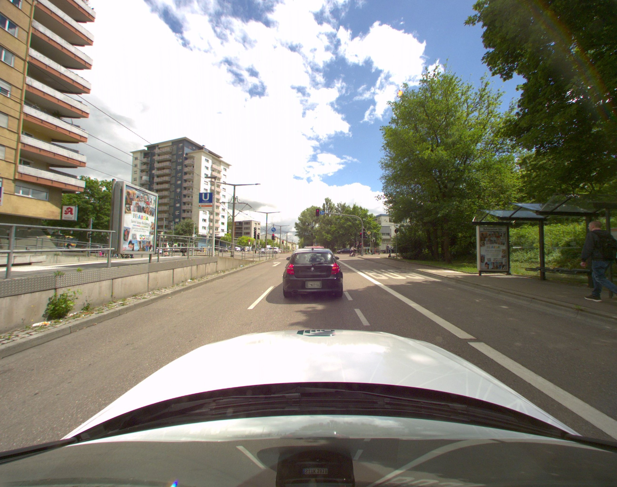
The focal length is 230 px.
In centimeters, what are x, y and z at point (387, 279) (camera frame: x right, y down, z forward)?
(319, 158, 982)

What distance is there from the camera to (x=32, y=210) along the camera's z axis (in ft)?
72.0

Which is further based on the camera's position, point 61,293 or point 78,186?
point 78,186

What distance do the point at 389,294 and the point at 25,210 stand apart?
32635mm

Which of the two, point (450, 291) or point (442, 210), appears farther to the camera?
point (442, 210)

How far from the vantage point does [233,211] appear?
3034 cm

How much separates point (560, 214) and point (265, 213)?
51.2 metres

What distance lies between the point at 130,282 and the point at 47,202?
2797 cm

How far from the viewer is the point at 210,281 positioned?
9467 mm

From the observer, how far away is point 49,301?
4277 millimetres

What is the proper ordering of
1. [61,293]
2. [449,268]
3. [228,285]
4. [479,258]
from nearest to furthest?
[61,293]
[228,285]
[479,258]
[449,268]

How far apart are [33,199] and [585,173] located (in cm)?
3958

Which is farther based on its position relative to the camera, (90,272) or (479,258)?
(479,258)

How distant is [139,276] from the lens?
646 centimetres

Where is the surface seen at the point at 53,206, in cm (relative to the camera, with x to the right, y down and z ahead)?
(-2657, -357, 2365)

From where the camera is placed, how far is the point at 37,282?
13.3ft

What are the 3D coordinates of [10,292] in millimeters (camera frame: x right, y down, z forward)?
(-4849, 796, 3702)

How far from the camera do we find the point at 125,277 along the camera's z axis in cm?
599

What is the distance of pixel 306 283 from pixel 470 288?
5.80 m

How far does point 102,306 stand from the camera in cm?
516

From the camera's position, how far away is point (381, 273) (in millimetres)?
11885

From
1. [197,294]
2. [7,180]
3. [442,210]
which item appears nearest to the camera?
[197,294]

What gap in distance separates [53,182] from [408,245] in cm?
3546
